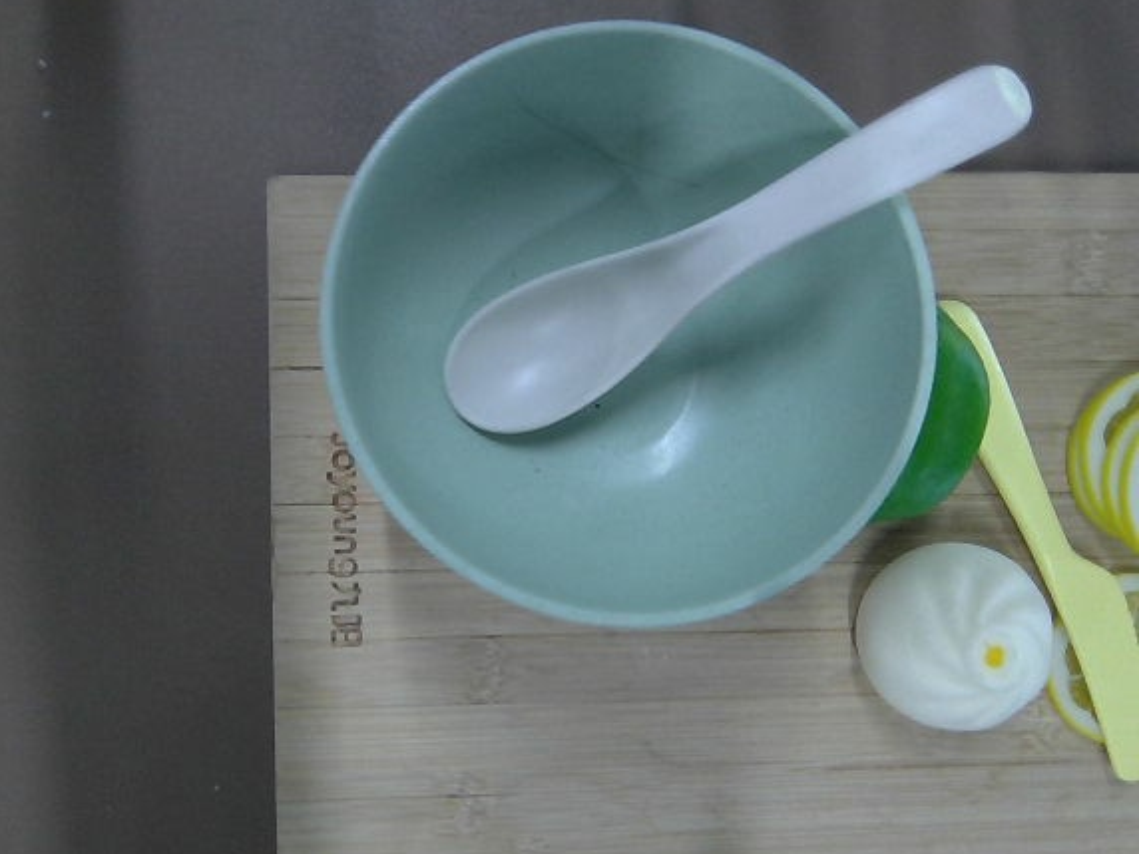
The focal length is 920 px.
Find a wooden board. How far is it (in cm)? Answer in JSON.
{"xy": [522, 757], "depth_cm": 31.0}
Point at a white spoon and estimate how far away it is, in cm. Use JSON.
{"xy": [721, 247], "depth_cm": 22.1}
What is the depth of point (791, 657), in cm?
31.4
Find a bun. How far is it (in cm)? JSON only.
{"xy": [956, 636], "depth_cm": 28.2}
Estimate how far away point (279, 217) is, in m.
0.306
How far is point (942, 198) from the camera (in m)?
0.318
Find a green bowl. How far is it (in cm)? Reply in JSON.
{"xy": [721, 427], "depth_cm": 25.0}
